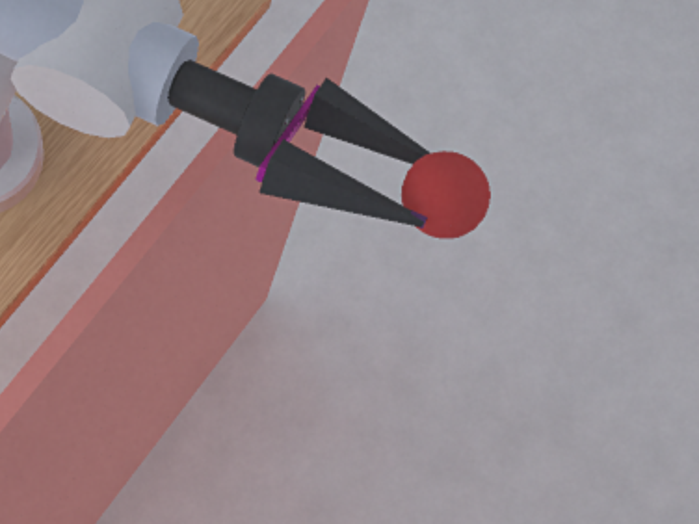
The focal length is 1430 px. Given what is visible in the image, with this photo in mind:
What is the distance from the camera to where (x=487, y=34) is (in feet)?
8.638

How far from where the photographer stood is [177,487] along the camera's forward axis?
7.477 feet

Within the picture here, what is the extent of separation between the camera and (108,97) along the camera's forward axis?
3.583 ft

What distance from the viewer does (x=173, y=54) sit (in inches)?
43.59

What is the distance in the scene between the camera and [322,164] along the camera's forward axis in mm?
1093

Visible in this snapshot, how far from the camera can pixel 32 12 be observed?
1083 mm

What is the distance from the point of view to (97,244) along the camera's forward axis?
7.833ft

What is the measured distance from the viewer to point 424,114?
2.560m

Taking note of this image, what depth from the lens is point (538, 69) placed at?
2625 mm
